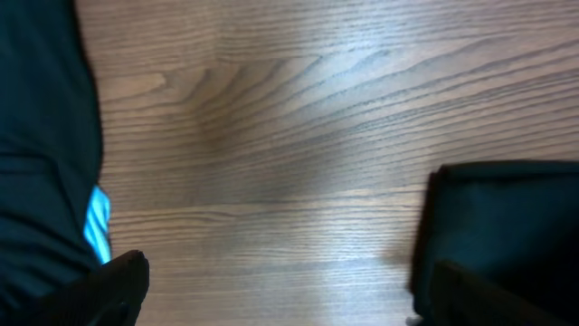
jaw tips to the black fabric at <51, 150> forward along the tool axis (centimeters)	15.4
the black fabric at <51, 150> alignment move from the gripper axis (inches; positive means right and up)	[-7.9, -1.0]
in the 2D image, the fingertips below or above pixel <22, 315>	above
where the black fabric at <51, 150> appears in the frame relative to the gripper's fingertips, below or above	above
